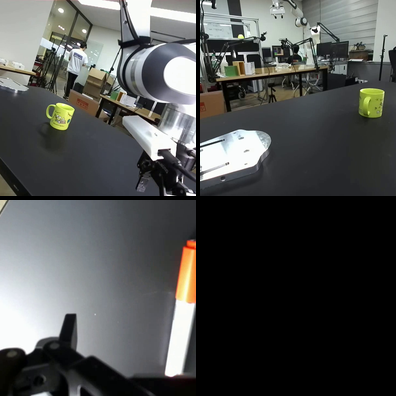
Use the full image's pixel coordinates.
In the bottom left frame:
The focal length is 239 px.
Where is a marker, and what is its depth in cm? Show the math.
Position in the image: (185, 308)
Opposite edges: (174, 306), (195, 310)
Span in pixels = sqrt((195 - 174)^2 + (310 - 306)^2) = 21 px
Actual span: about 1.7 cm
Distance = focal length * actual span / span in pixels = 239 * 1.7 / 21 = 19.3 cm
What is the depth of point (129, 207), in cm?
18.7
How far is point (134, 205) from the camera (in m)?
0.186
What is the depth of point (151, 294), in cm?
21.4
